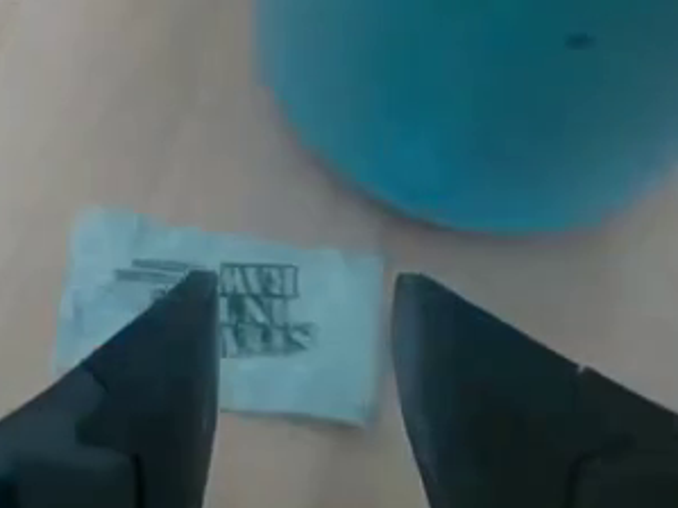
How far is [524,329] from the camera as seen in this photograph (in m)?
0.143

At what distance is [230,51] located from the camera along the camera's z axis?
159mm

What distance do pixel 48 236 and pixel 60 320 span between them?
0.67 inches

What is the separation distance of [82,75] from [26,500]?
5.25 inches

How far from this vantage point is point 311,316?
0.449 feet

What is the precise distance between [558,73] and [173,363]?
0.060 m

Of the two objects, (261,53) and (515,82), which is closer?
(515,82)

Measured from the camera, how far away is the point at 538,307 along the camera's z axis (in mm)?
145

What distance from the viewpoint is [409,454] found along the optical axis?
0.130 metres

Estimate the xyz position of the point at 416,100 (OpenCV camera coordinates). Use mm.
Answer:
(11, -23, 111)

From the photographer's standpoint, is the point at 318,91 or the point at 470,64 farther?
the point at 318,91

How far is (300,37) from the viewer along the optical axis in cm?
12.1

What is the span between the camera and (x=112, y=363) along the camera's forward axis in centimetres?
7.4

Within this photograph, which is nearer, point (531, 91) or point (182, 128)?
point (531, 91)

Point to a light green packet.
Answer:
(227, 316)

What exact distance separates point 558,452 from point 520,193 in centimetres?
6.6

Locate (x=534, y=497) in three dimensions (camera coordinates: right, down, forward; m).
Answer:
(0.018, 0.022, 0.072)

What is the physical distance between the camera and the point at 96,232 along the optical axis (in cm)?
13.6
